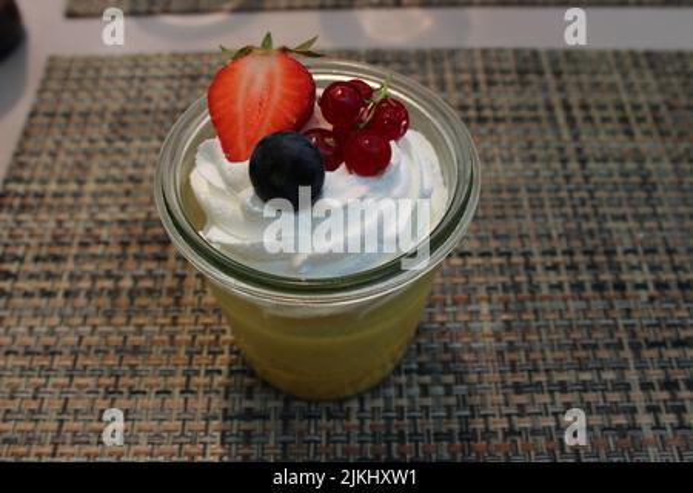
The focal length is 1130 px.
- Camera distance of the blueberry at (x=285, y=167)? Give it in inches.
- 9.2 inches
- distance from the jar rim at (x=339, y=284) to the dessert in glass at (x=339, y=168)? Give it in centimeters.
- 2.8 centimeters
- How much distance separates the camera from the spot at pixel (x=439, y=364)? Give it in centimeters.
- 29.1 centimeters
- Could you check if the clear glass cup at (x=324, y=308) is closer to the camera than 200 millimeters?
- No
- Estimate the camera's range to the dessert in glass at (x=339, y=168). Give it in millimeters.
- 250 millimeters
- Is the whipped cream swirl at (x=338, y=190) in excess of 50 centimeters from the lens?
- No
